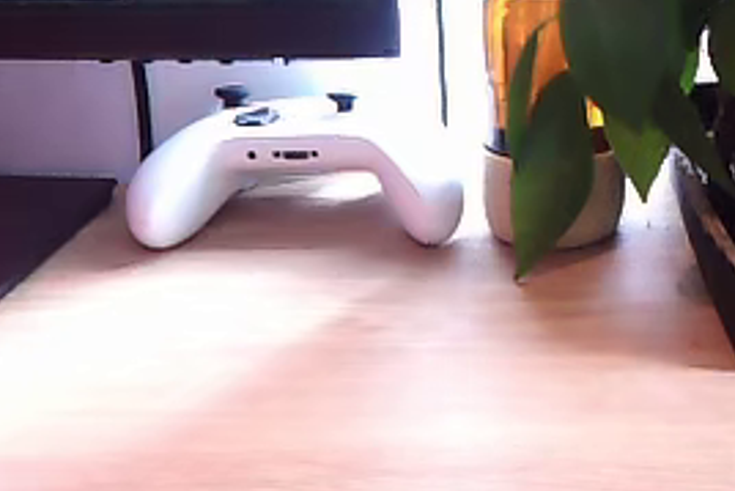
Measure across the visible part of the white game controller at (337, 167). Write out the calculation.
Actual size ≈ 14.6 cm
Endpoints: (138, 169), (447, 166)
Size in pixels = √((447 - 138)² + (169 - 166)²) = 309 px
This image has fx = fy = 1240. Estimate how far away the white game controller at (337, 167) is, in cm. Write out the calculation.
Distance = focal length · actual size / size in pixels = 1240 · 14.6 / 309 = 58.6 cm
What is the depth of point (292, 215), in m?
0.604
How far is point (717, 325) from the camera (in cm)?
48.2
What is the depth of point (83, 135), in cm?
64.7
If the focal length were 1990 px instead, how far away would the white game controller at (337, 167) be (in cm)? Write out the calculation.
Distance = focal length · actual size / size in pixels = 1990 · 14.6 / 309 = 94.0 cm
